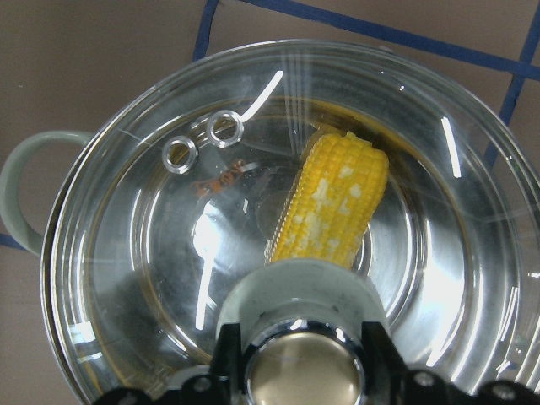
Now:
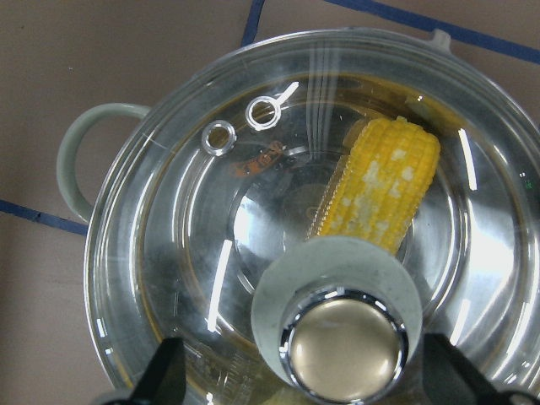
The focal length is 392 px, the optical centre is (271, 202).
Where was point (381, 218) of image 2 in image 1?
[332, 236]
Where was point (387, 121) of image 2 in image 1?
[336, 138]
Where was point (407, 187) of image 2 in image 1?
[357, 204]
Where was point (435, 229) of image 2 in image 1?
[393, 240]
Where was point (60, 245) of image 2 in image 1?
[21, 266]
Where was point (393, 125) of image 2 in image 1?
[341, 142]
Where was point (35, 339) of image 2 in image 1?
[2, 360]
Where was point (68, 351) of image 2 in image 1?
[37, 371]
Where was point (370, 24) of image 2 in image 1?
[324, 33]
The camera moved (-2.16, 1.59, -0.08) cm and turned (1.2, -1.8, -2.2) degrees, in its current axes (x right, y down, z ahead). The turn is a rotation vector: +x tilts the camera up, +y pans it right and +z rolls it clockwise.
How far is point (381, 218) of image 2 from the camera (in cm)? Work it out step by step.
In image 1: (332, 236)
Lens distortion: small
With the camera's turn undone = (332, 236) rotated by (-1.2, 1.8, 2.2) degrees = (343, 247)
Shift in x = 343 - 381 = -38 px
Pixels from centre = 343 - 271 = 72 px
Depth = (focal length * move right - pixels from centre * move ahead) / shift = (392 * (-2.16) - 72 * (-0.08)) / (-38) = (-846.72 - (-5.76)) / (-38) = -840.96 / (-38) = 22.1 cm
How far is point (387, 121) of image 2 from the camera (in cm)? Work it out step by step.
In image 1: (336, 138)
Lens distortion: small
With the camera's turn undone = (336, 138) rotated by (-1.2, 1.8, 2.2) degrees = (351, 149)
Shift in x = 351 - 387 = -36 px
Pixels from centre = 351 - 271 = 80 px
Depth = (focal length * move right - pixels from centre * move ahead) / shift = (392 * (-2.16) - 80 * (-0.08)) / (-36) = (-846.72 - (-6.4)) / (-36) = -840.32 / (-36) = 23.3 cm
